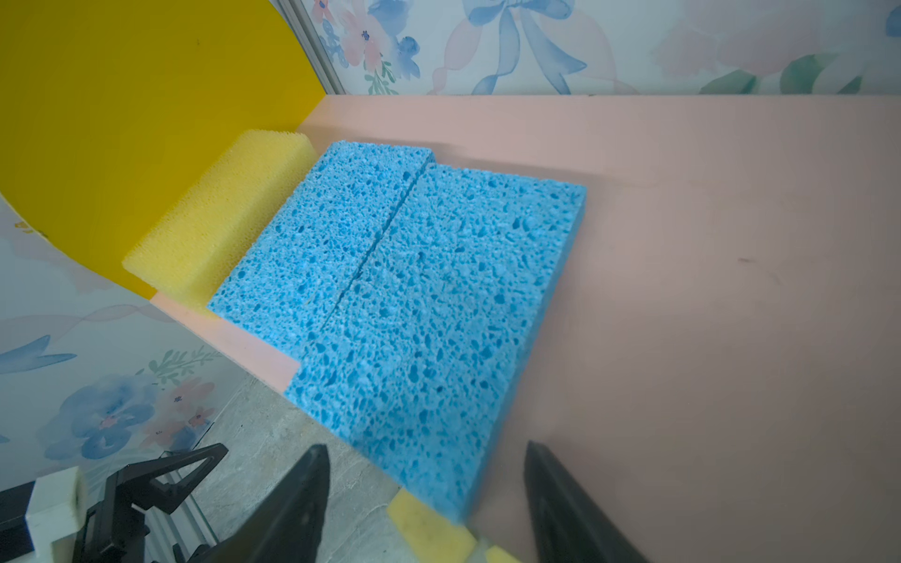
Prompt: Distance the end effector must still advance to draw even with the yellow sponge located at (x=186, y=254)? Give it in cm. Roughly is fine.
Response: The yellow sponge located at (x=186, y=254) is 9 centimetres ahead.

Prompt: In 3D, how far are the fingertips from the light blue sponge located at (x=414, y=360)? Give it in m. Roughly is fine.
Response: 0.03 metres, roughly.

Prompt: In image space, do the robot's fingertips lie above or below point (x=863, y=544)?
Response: The robot's fingertips appear above point (x=863, y=544) in the shot.

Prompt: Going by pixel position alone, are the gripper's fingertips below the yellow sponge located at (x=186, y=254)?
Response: Yes.

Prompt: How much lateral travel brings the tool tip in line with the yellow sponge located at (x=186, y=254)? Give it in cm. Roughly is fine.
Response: Close to 13 centimetres left.

